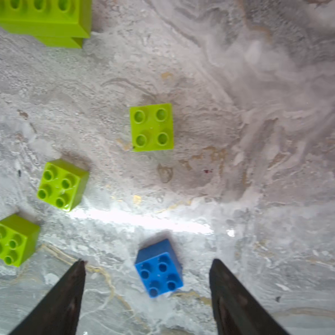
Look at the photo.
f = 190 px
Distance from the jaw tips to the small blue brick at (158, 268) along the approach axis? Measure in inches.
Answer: 1.5 inches
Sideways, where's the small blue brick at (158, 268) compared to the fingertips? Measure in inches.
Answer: right 0.4 inches
